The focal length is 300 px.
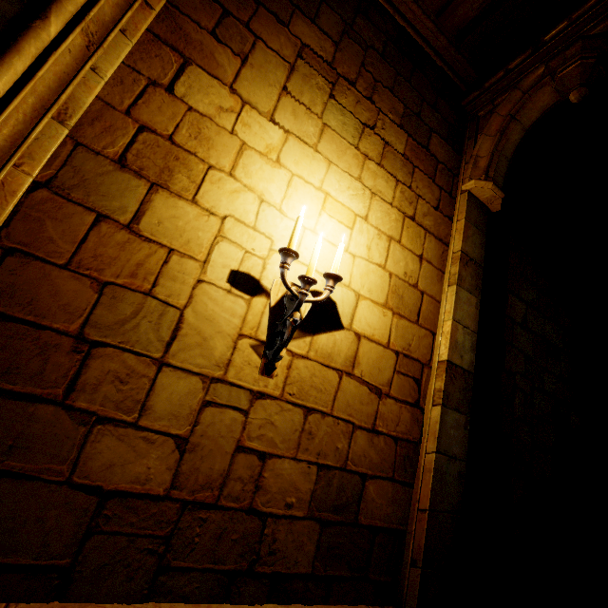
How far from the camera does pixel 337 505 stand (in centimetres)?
192

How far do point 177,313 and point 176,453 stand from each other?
719mm

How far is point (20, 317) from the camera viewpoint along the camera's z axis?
1336mm

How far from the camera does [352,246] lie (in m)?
2.35

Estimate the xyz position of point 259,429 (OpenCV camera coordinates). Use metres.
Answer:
(-0.26, 0.73, 1.76)

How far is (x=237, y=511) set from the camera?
5.39ft

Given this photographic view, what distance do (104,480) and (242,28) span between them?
116 inches

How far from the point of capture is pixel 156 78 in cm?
182

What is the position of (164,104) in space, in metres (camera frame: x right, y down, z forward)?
(-0.83, -1.20, 1.82)

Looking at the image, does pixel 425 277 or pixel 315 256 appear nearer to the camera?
pixel 315 256

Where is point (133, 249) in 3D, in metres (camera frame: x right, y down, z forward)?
(-0.90, -0.29, 1.60)

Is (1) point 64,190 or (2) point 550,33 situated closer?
(1) point 64,190

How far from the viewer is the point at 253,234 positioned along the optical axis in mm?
1965

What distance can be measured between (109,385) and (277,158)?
1742mm

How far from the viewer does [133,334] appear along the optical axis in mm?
1535

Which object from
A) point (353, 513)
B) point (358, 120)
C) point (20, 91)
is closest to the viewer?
point (20, 91)

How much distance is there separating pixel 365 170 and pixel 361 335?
54.8 inches

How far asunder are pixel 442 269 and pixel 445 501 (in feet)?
6.18

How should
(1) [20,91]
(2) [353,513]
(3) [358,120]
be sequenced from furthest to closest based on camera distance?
(3) [358,120], (2) [353,513], (1) [20,91]

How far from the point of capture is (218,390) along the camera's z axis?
1684mm

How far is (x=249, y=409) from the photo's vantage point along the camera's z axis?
5.77ft

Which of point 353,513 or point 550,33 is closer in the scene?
point 353,513

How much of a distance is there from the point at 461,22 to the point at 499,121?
3.68 feet
